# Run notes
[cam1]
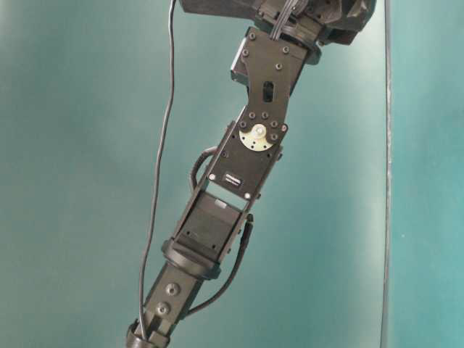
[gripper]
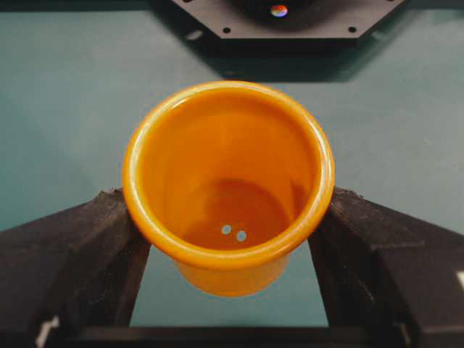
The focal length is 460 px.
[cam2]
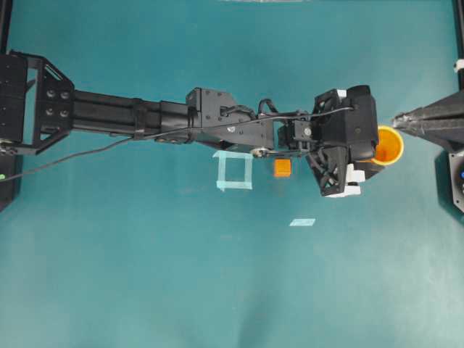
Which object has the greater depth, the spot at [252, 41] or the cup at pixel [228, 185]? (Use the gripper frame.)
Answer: I'd go with the spot at [252, 41].
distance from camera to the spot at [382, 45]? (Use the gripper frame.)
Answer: It's roughly 256 millimeters from the lens.
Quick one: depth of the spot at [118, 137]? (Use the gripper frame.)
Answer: Somewhere near 228 millimeters.
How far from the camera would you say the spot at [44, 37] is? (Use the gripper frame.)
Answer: It's roughly 273 millimeters from the lens.
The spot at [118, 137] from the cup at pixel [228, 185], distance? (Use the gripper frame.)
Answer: roughly 88 millimeters
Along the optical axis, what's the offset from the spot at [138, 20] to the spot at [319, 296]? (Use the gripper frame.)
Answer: That's about -98 millimeters.
